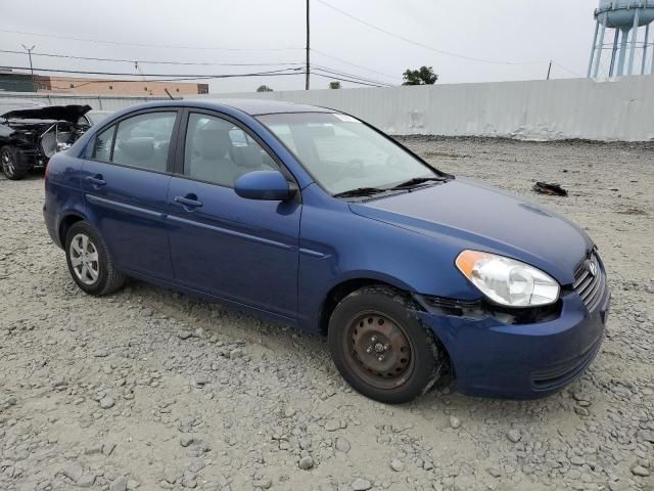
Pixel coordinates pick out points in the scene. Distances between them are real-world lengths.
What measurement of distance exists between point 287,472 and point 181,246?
5.64 ft

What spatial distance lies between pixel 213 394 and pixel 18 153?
9.50 metres

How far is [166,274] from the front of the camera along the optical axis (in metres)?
3.69

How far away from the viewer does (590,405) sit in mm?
2830

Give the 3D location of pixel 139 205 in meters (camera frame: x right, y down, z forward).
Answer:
(-1.34, -0.29, 3.67)

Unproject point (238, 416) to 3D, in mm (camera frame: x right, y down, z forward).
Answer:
(-475, 920, 2764)

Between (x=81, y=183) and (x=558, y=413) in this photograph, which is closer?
(x=558, y=413)

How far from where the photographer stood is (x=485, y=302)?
8.02ft

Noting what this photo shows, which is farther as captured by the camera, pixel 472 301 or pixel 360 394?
pixel 360 394

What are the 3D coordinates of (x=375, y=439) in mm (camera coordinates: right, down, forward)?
(244, 974, 2584)

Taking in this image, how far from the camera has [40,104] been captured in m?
11.3

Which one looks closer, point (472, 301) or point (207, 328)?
point (472, 301)

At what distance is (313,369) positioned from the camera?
3.21 meters

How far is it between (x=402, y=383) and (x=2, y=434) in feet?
6.79

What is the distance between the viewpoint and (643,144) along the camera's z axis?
51.8 feet

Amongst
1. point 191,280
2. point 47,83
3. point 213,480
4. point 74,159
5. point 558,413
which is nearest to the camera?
point 213,480

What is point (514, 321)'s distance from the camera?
242cm

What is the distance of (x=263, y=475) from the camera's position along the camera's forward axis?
7.72 feet

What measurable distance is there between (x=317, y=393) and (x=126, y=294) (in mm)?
2217

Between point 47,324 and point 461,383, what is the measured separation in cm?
304

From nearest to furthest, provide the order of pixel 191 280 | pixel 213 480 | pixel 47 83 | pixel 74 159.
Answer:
1. pixel 213 480
2. pixel 191 280
3. pixel 74 159
4. pixel 47 83

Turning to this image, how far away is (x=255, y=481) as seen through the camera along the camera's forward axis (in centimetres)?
231

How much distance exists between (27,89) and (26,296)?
54.2 m
